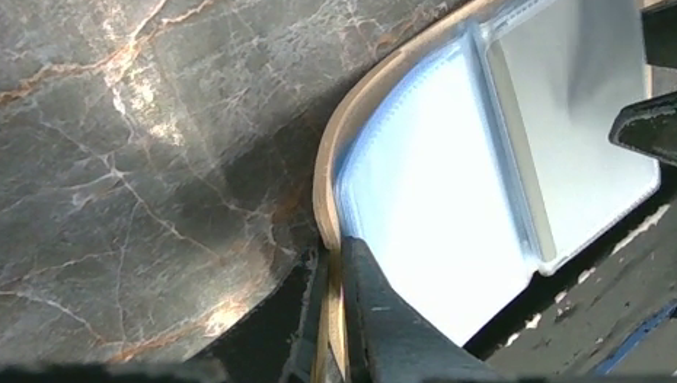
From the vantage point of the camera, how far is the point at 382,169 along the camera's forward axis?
168 mm

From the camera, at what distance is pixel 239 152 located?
144 millimetres

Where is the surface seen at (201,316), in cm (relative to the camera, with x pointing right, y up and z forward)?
(-3.3, -3.0, 15.2)

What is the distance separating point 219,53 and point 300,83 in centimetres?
2.2

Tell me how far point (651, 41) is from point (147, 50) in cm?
16.4

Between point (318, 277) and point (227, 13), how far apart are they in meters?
0.059

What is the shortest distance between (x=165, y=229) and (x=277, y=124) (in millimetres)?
35

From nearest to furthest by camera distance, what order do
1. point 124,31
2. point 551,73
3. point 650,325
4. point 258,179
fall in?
point 124,31 → point 258,179 → point 551,73 → point 650,325

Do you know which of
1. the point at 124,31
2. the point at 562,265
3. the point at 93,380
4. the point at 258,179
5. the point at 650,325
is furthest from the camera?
the point at 650,325

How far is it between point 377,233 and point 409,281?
0.077 ft

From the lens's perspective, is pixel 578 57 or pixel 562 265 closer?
pixel 578 57

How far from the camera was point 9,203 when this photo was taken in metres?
0.118

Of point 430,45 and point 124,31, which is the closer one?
point 124,31

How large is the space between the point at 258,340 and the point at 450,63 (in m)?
0.110

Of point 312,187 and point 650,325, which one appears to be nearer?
point 312,187

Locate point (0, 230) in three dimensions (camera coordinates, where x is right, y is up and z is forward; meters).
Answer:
(-0.064, -0.007, 0.119)

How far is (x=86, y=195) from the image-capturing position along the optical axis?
12.6 centimetres

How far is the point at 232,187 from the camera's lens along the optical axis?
146mm

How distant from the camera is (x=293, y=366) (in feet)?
0.254

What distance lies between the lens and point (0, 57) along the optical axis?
11.0 cm

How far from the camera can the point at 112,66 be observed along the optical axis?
0.122 m

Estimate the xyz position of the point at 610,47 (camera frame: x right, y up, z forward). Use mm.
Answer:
(90, 48, 206)

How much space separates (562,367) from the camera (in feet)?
0.876
